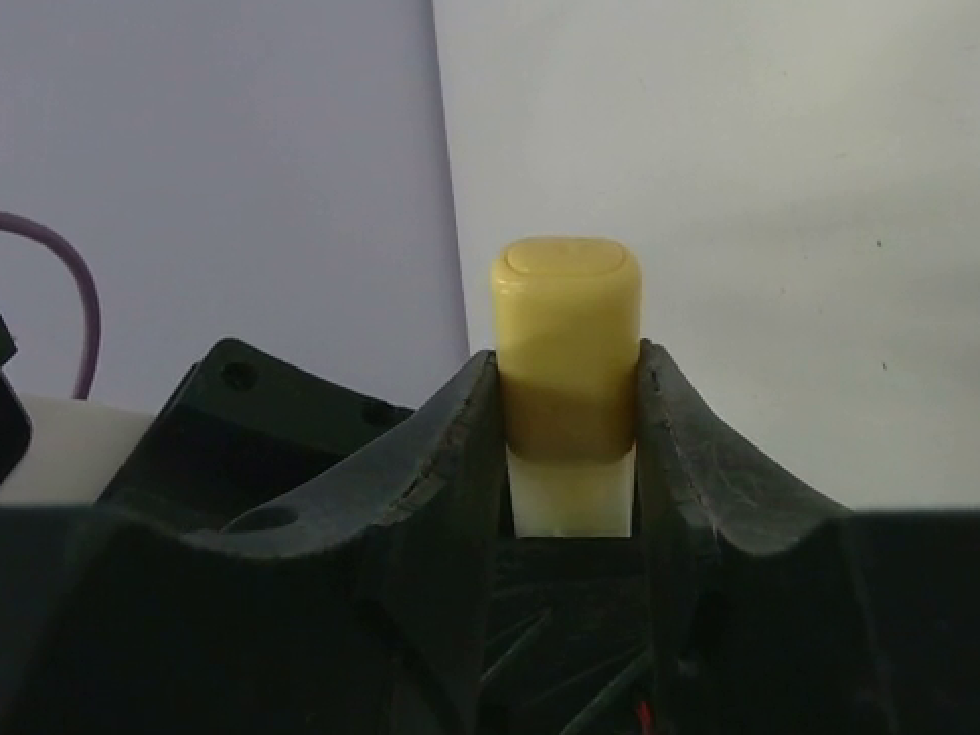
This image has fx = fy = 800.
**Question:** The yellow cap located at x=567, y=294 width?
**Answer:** 23 millimeters

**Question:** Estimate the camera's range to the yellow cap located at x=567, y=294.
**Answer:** 125 millimeters

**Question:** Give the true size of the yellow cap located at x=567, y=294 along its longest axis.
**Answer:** 39 millimeters

